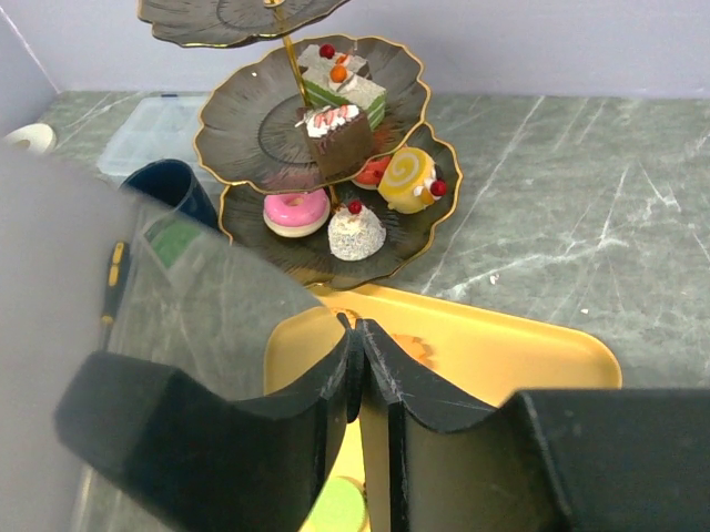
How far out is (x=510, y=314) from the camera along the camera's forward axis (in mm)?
419

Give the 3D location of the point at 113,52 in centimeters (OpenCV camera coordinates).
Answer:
(-37.4, -33.1, 71.5)

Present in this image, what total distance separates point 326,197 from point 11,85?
2.123ft

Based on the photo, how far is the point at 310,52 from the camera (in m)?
0.407

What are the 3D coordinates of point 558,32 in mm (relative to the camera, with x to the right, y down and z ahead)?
(209, -241, 508)

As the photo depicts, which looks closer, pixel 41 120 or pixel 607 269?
pixel 607 269

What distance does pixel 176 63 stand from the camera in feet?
2.284

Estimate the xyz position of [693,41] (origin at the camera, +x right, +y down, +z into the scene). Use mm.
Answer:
(323, -215, 479)

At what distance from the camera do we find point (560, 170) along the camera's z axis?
1.625 ft

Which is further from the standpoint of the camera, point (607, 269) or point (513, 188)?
point (513, 188)

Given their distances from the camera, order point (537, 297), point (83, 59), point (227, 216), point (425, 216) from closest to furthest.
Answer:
1. point (537, 297)
2. point (425, 216)
3. point (227, 216)
4. point (83, 59)

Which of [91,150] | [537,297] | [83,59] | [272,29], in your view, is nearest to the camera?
[272,29]

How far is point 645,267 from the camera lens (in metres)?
0.420

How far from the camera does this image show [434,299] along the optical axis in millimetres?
424

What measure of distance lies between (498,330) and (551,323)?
0.044m

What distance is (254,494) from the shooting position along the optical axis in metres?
0.065

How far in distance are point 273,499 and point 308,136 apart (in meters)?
0.313

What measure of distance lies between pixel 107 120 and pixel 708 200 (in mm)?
773

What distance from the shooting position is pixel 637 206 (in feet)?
1.492

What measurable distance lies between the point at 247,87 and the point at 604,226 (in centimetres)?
34.9

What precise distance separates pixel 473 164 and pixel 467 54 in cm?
13.7

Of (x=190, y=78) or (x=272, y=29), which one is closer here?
(x=272, y=29)

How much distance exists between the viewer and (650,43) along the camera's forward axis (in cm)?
49.1
